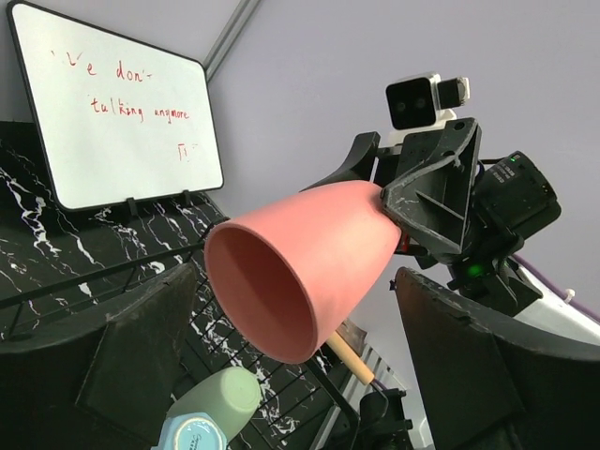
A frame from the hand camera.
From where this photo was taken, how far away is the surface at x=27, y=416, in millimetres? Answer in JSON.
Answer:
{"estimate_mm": 60}
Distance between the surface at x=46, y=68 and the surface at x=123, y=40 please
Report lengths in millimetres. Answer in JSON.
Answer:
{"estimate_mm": 171}
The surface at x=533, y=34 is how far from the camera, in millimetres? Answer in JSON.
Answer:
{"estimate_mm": 632}
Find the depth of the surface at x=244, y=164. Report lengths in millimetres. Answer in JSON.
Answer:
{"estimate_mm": 908}
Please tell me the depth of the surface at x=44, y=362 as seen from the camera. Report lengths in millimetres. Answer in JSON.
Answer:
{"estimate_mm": 61}
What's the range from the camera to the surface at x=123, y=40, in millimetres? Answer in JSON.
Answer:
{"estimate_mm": 647}
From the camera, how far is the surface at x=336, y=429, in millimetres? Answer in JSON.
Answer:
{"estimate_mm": 600}
